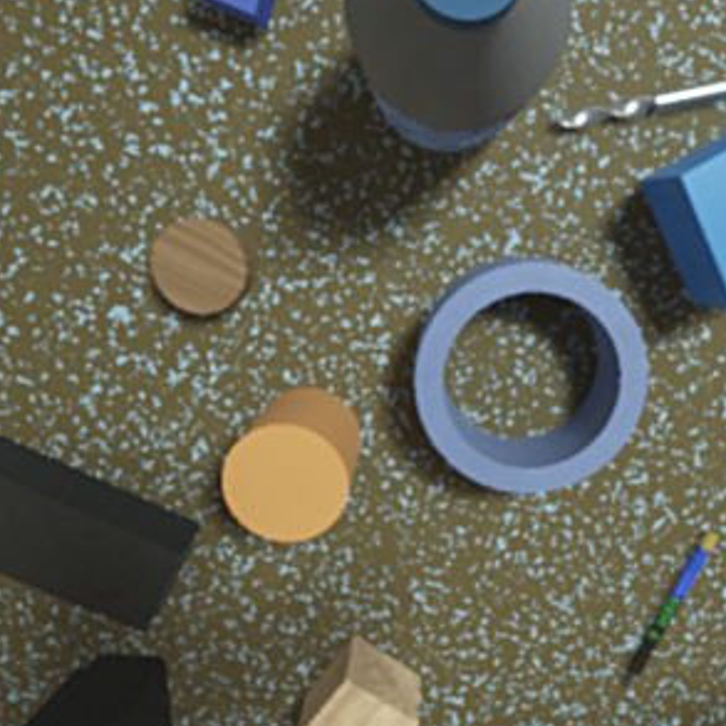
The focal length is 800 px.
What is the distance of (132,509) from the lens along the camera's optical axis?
1.278 feet

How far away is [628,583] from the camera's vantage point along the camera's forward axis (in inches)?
15.50

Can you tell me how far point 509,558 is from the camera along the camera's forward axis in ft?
1.300

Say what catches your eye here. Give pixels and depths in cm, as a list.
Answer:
- cylinder [293,467]: 32.4 cm

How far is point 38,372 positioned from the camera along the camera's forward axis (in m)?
0.397

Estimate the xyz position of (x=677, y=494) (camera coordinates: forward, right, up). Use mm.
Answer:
(383, 160, -67)

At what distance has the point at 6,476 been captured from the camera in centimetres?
37.0

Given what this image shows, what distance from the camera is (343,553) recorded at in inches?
15.84

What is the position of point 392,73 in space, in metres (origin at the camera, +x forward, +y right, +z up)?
(0.238, 0.010, 0.080)

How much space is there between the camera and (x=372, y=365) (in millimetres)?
384

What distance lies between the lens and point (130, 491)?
0.405 m
